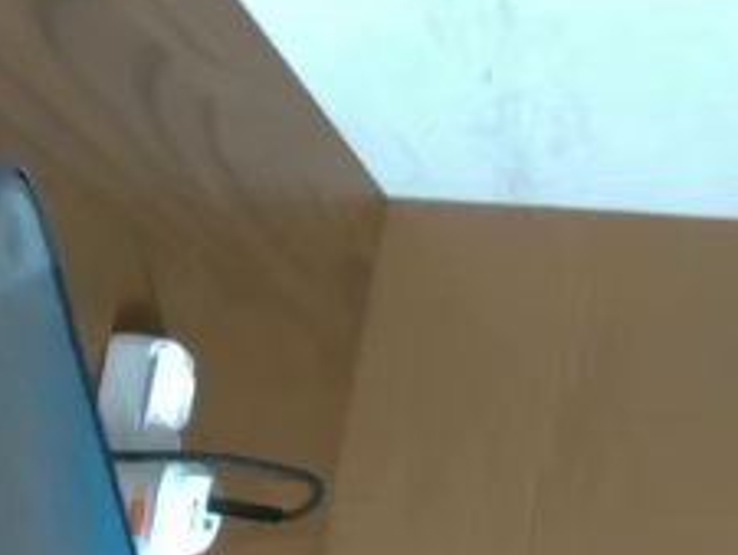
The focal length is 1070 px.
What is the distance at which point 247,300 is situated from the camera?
0.699 metres

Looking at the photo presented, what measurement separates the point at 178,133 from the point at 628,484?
0.482 m

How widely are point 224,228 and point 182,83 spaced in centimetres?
10.5

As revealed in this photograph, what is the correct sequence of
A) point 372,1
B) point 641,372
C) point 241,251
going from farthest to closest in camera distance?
point 641,372 → point 241,251 → point 372,1

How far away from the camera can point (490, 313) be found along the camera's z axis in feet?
3.044

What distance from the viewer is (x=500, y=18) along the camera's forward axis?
2.033 feet

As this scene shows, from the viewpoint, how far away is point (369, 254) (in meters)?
0.953

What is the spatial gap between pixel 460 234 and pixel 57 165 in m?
0.533

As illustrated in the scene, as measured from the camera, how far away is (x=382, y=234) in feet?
3.197

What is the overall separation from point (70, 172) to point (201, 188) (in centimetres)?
14.1

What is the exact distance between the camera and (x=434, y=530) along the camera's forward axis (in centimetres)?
89.8

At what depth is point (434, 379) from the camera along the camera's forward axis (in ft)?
3.048

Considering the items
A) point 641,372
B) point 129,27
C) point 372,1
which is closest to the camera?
point 129,27

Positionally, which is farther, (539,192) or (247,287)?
(539,192)

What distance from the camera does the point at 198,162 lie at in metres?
0.606

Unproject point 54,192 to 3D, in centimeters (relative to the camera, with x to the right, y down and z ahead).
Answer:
(-14.1, -3.8, 46.5)

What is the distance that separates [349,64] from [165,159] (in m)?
0.188

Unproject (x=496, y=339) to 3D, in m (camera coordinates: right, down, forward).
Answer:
(0.105, 0.054, 0.921)

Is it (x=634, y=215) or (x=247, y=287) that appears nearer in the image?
(x=247, y=287)

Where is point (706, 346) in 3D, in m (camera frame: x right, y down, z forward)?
(0.260, 0.055, 0.870)

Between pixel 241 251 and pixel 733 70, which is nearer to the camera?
pixel 733 70

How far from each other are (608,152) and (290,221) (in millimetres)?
233

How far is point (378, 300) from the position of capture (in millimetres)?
960
